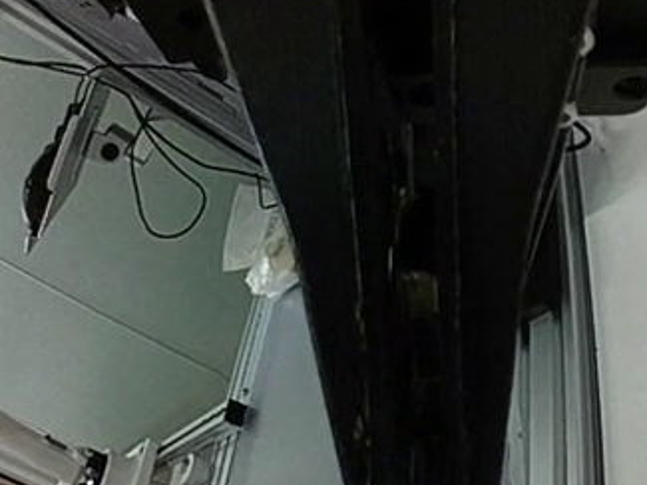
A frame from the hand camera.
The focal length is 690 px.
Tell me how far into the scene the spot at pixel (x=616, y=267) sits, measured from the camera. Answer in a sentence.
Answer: It's roughly 435 mm from the lens.
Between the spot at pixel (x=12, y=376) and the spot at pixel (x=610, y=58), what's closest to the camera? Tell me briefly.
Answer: The spot at pixel (x=610, y=58), it seems.
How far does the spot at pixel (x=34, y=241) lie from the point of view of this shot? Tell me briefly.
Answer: Looks like 689 mm.
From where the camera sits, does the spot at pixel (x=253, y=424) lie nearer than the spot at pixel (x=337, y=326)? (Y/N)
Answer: N
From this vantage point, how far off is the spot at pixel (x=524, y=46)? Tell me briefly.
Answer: About 74 mm from the camera.
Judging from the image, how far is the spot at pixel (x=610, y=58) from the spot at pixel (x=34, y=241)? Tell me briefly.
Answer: 677 mm or so.
